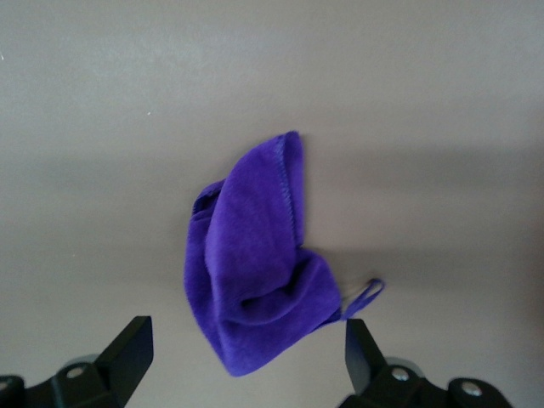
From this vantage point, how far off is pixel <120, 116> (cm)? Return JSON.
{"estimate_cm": 26.5}

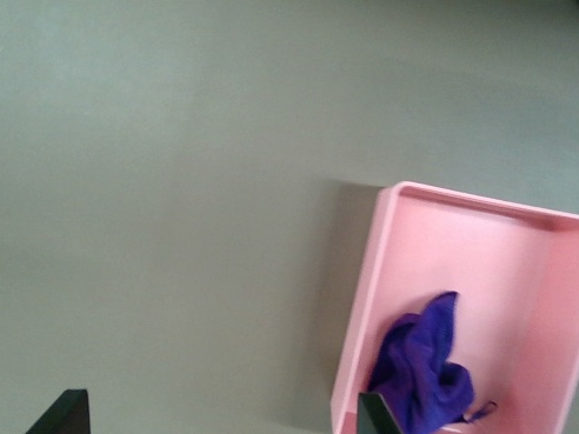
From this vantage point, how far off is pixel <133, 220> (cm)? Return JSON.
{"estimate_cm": 56.3}

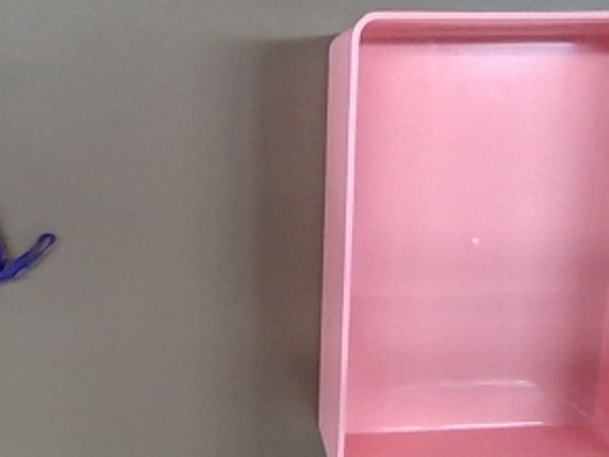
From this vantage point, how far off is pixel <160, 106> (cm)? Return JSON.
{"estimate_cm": 54.9}

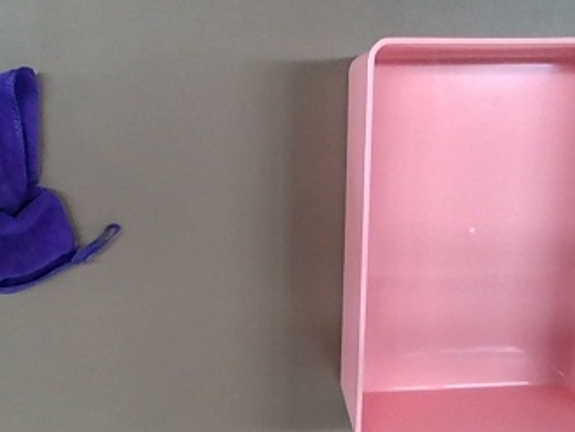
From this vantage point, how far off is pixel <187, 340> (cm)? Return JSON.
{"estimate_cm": 59.2}

